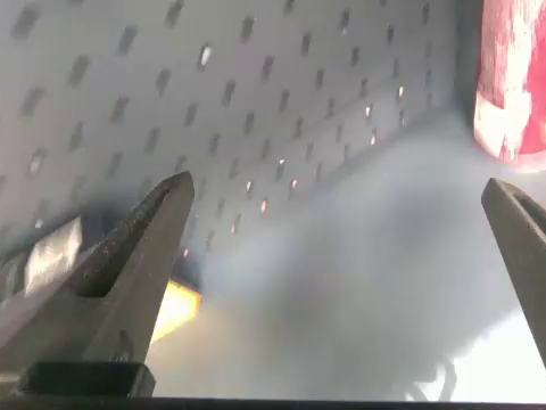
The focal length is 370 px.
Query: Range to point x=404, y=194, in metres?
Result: About 0.270 m
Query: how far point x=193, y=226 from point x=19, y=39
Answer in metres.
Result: About 0.153 m
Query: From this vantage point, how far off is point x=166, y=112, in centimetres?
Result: About 20.7 cm
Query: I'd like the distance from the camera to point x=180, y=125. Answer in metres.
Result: About 0.216 m
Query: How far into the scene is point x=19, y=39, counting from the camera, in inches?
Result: About 6.2 in
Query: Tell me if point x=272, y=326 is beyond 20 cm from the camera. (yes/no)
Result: Yes
